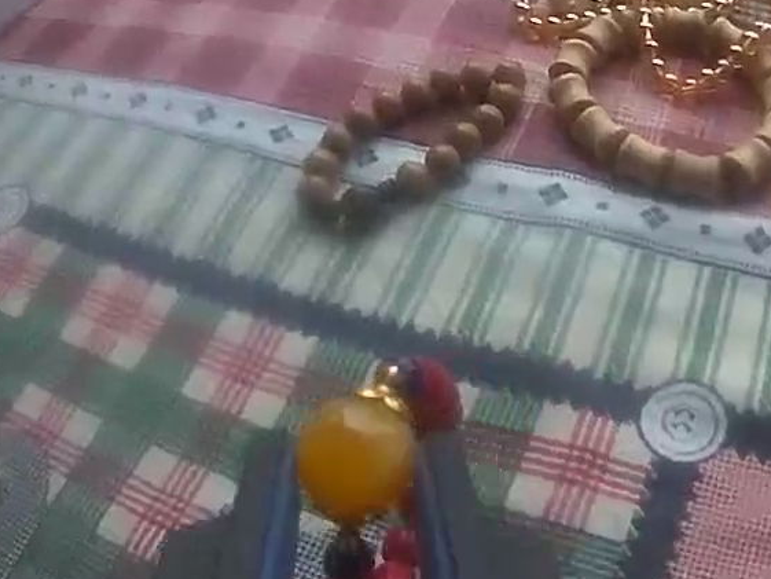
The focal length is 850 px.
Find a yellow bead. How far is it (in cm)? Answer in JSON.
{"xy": [353, 446], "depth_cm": 11.0}
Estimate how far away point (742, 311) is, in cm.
21.6
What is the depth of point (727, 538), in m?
0.180
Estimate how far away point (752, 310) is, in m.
0.216
